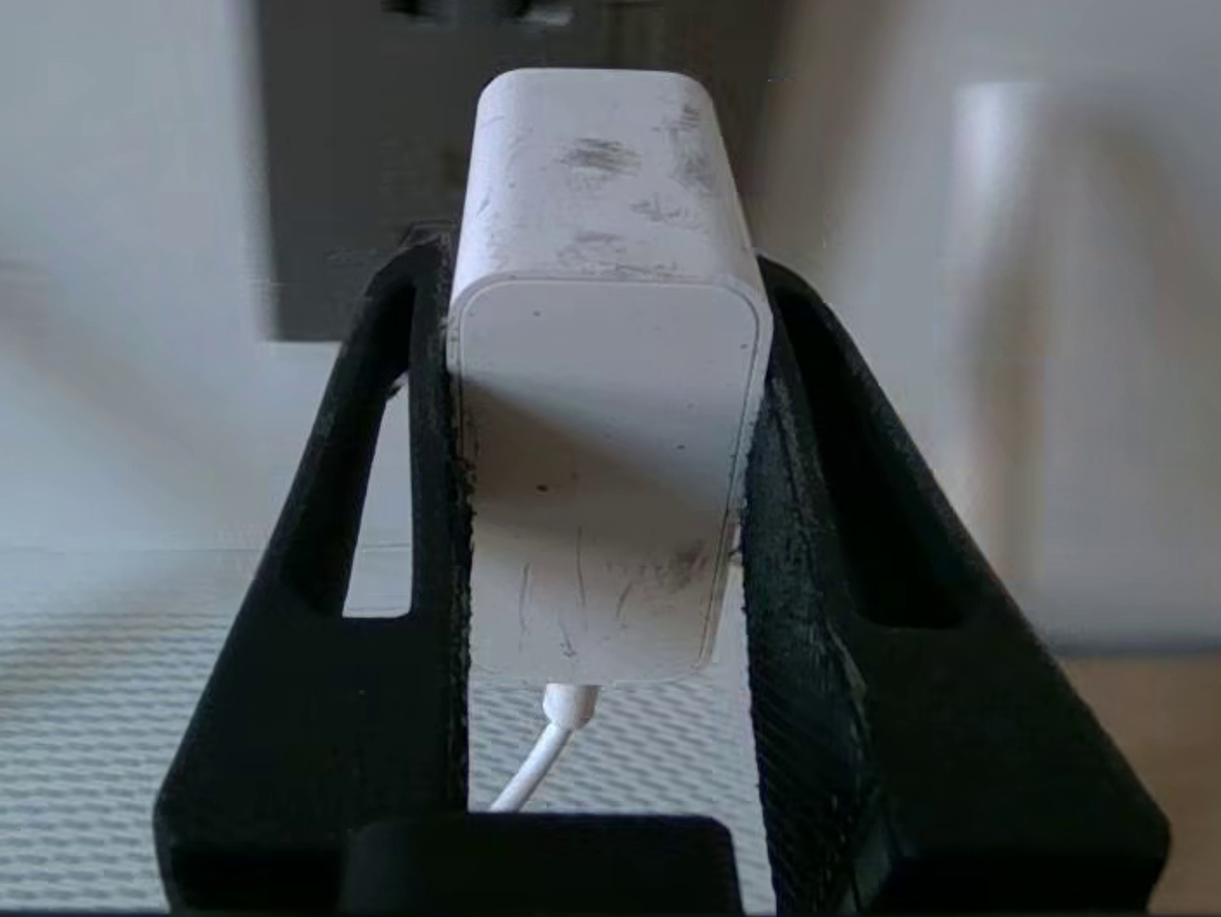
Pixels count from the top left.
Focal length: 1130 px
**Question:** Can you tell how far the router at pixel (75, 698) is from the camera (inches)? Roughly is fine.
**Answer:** 8

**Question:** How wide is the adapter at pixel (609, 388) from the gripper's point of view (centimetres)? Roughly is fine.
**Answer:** 3

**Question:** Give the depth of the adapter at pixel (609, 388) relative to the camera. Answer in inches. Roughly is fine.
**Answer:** 4

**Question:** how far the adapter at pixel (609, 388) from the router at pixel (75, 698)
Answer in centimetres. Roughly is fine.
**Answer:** 16

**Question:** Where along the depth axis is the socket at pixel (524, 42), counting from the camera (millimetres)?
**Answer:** 185

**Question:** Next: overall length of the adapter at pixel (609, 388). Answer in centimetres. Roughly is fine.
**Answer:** 7

